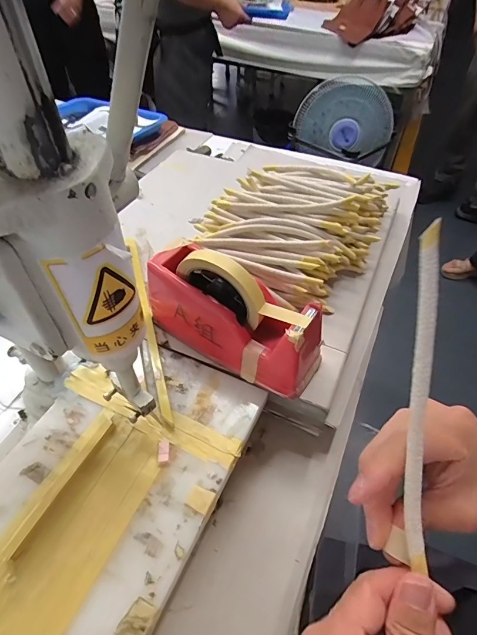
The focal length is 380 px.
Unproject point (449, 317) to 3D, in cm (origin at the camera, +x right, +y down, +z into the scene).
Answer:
(85.9, -0.1, 155.2)

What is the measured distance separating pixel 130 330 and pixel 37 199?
115 millimetres

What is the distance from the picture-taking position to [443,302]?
1587mm

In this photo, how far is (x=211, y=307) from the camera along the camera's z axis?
38.7cm

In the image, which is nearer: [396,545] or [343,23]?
[396,545]

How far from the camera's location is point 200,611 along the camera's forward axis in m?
0.34

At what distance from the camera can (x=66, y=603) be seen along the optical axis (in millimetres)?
297

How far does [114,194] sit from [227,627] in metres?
0.38

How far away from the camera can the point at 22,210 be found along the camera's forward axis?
0.565 ft

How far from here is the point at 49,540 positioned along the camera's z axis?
0.32m

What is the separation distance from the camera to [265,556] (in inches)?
14.50

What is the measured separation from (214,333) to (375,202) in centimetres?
29.8

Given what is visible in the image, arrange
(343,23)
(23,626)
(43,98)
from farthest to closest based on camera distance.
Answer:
(343,23) > (23,626) > (43,98)

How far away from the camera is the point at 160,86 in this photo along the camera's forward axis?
1.23 metres

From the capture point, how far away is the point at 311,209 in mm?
504

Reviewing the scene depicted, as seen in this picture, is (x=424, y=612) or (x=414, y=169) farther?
(x=414, y=169)

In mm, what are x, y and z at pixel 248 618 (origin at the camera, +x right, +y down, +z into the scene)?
(9, 269, 340)

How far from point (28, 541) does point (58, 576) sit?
0.124 ft

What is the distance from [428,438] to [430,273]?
0.10 metres

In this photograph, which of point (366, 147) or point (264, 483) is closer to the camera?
point (264, 483)

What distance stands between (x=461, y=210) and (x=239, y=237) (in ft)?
5.82

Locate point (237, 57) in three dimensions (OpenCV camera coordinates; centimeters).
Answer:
(-0.4, -113.5, 165.8)

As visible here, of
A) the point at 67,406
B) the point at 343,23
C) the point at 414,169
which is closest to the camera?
the point at 67,406
